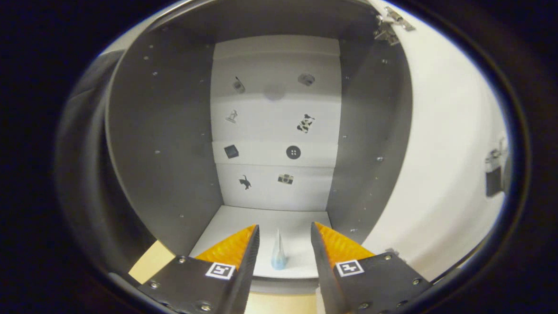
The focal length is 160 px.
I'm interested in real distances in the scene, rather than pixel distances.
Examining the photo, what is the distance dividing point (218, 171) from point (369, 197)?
410 millimetres

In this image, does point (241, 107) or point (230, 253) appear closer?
point (230, 253)

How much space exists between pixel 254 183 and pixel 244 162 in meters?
0.078

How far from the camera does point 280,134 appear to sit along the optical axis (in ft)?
1.318

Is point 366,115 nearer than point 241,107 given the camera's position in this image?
Yes

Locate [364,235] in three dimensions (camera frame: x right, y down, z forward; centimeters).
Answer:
(12.9, 13.3, 17.9)

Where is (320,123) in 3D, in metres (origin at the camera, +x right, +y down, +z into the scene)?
(0.106, -0.101, 0.380)

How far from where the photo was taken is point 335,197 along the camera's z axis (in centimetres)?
36.9

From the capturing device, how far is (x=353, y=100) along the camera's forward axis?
273mm

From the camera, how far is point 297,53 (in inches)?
12.91

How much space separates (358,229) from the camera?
0.680 ft

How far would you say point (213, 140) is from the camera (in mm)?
423

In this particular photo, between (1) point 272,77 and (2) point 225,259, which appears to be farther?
(1) point 272,77

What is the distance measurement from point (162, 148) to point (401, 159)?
0.363m

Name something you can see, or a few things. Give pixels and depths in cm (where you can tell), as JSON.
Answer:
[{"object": "small square black-and-white marker", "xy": [220, 270], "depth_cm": 6.0}, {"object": "white door", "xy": [443, 156]}, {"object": "cabinet floor", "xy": [263, 223], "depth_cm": 39.1}, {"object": "dark handle", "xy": [493, 173]}, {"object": "white back wall", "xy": [275, 52], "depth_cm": 33.3}]

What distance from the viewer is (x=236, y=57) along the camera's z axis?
13.58 inches

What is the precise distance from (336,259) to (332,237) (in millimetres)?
35

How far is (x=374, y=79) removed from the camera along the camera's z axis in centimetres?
17.8
